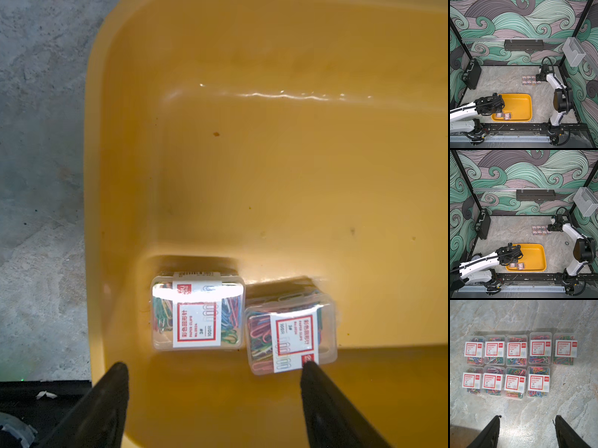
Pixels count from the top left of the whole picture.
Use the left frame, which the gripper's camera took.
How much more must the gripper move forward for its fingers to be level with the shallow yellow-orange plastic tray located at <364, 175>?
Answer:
137mm
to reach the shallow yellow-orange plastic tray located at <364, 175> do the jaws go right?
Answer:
Yes
